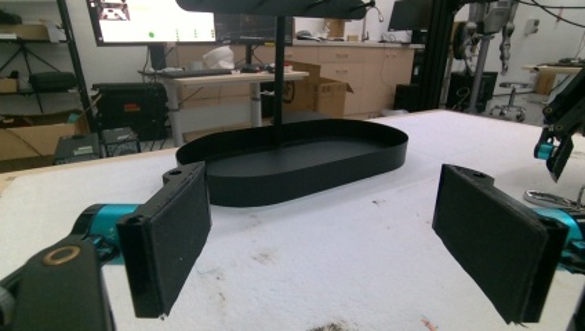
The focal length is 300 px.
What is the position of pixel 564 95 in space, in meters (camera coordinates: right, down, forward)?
(0.260, -0.067, 0.284)

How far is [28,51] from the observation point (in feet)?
7.83

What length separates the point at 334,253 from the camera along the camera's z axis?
21.4 centimetres

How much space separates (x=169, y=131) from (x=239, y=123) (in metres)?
0.82

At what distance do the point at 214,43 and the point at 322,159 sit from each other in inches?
62.66

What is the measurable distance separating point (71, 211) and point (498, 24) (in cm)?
364.4

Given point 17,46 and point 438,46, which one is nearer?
point 438,46

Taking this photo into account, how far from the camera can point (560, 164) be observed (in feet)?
0.93

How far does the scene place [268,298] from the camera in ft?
0.57

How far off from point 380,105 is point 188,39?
7.557ft

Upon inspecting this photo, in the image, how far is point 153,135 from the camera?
2481 mm

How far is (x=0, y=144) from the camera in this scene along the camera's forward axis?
189.2 cm

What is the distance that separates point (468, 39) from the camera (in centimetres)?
312.9

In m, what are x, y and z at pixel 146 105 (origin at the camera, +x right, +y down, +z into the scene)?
(-1.159, -0.478, 2.374)

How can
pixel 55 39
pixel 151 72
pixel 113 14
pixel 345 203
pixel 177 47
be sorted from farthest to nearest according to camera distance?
pixel 55 39 > pixel 177 47 > pixel 151 72 > pixel 113 14 > pixel 345 203

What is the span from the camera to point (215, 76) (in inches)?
60.88

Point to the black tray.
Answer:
(304,162)

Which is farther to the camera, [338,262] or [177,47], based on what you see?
[177,47]
